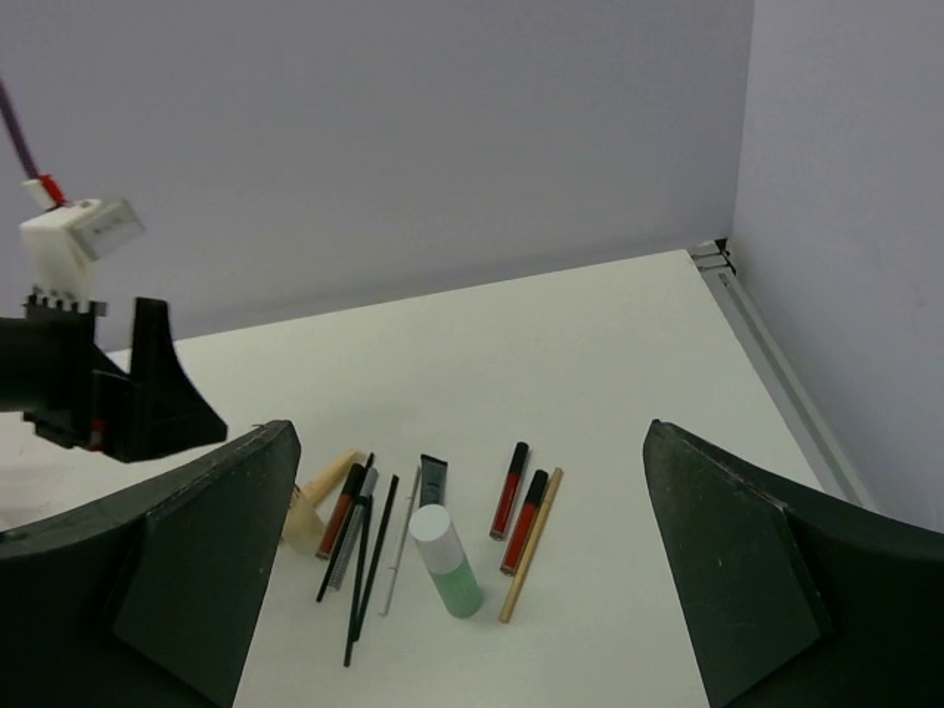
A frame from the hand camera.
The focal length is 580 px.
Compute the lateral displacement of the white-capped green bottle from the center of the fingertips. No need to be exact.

left by 23 mm

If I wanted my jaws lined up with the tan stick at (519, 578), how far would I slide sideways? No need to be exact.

right by 43 mm

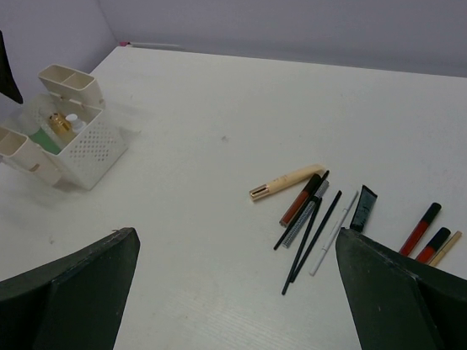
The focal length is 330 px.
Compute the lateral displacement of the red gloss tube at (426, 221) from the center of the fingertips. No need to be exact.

right by 256 mm

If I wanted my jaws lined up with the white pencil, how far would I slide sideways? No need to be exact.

right by 164 mm

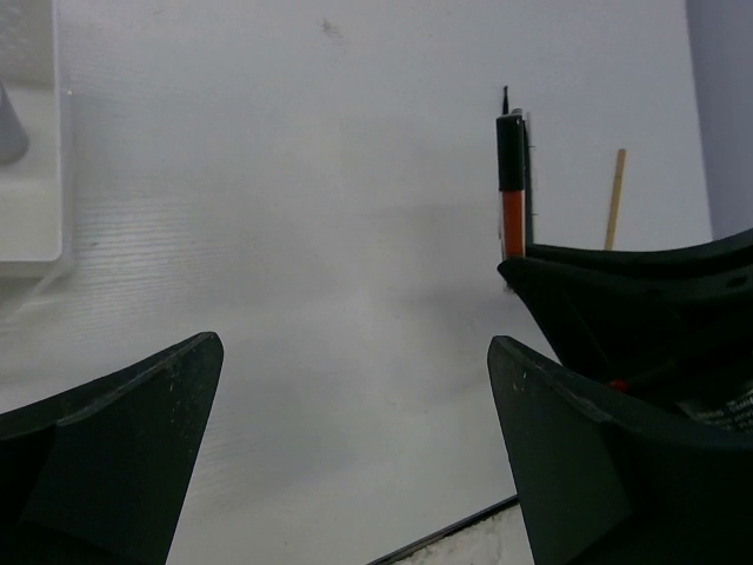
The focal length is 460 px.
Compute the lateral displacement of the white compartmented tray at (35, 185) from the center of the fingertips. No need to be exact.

left by 192 mm

